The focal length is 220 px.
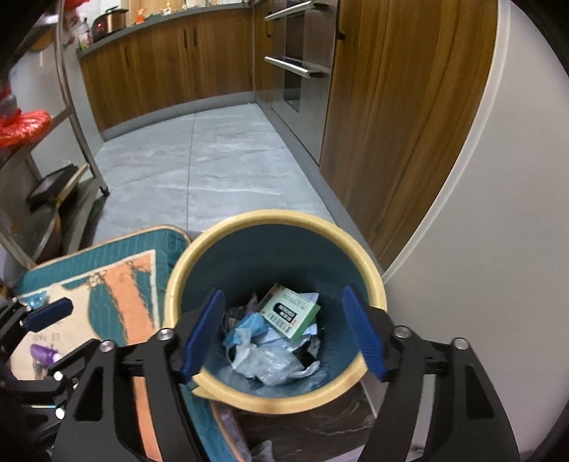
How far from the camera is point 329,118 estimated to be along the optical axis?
0.509 meters

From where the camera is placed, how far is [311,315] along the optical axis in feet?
1.085

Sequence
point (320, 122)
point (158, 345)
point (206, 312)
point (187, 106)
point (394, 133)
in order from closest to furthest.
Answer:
point (158, 345) → point (206, 312) → point (394, 133) → point (320, 122) → point (187, 106)

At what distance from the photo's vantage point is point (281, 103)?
84.1 cm

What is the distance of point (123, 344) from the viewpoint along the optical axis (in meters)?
0.203

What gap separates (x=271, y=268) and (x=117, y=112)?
1.613m

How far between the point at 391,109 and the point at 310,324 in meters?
0.390

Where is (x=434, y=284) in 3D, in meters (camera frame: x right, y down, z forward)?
(0.151, 0.050, 0.180)

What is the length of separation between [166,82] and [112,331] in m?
1.504

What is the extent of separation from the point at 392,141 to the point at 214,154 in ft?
2.616

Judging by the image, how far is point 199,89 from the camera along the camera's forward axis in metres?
1.162

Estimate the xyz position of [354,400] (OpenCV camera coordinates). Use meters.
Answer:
(0.147, 0.354, 0.351)

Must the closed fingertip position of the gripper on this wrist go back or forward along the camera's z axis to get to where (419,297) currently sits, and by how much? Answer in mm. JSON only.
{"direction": "forward", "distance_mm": 76}

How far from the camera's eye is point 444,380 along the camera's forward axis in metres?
0.051

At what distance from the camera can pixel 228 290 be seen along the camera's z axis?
36.3cm

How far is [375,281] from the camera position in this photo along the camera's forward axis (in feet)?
0.812

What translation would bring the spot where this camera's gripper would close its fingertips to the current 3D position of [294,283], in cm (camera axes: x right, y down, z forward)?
(1.7, 5.6, 28.5)

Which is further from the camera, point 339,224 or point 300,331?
point 339,224

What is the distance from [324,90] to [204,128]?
34.25 inches

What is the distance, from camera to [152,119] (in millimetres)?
1182

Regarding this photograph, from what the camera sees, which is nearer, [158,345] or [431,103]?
[158,345]

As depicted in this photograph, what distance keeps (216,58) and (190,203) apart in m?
1.090

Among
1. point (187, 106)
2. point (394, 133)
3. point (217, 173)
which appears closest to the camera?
point (394, 133)

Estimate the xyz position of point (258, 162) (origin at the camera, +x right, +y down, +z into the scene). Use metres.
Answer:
(-0.109, -0.299, 0.863)

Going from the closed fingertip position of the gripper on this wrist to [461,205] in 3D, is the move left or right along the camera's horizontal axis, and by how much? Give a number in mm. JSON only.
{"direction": "right", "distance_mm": 143}

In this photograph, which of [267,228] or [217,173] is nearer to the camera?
[267,228]

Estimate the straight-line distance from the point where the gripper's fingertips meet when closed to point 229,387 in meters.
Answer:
0.132
